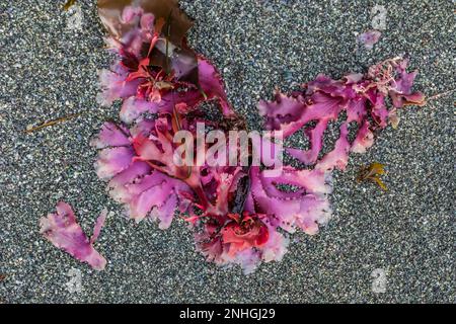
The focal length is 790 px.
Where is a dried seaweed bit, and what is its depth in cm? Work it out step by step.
Pixel: (73, 235)
Opposite edges: (48, 215), (105, 262)
Size in the image = sqrt((105 - 48)^2 + (262 - 215)^2) = 74 px
Actual size ≈ 3.8 cm
Depth = focal length * actual size / size in the image = 790 * 3.8 / 74 = 40.6 cm
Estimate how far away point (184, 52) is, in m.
0.381
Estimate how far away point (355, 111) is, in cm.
39.6
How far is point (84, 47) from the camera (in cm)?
38.7
